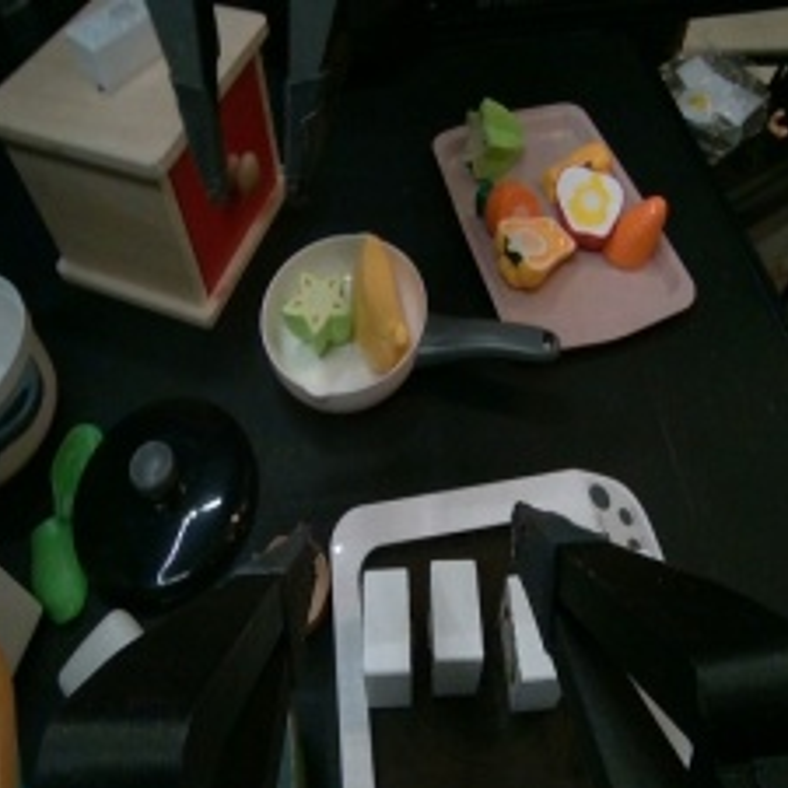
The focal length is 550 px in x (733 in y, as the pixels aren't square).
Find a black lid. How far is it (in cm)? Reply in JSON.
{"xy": [166, 495], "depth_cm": 32.3}
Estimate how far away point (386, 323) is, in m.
0.36
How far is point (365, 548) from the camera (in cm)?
29.6
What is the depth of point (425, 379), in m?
0.38
